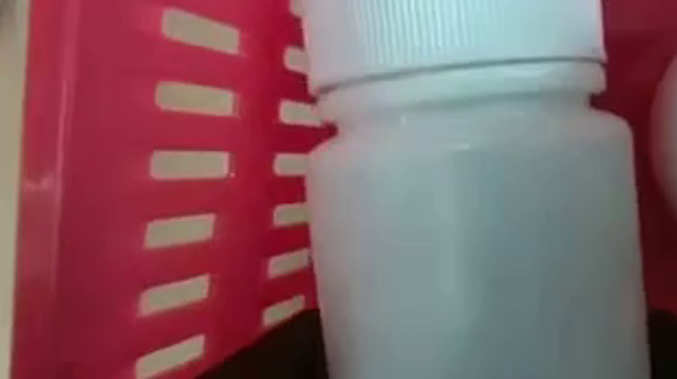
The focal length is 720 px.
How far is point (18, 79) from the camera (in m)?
0.120
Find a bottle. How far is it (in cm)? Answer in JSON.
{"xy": [467, 250], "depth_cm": 7.7}
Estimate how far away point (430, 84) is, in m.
0.077
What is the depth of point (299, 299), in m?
0.122
